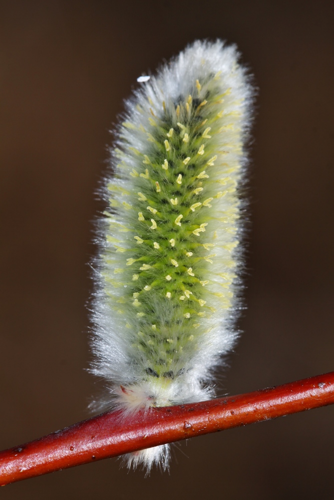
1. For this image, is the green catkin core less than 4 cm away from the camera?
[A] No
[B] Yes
A
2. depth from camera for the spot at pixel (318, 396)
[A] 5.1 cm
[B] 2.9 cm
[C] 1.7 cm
A
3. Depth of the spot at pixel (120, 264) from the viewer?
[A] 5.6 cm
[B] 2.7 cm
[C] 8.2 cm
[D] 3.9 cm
A
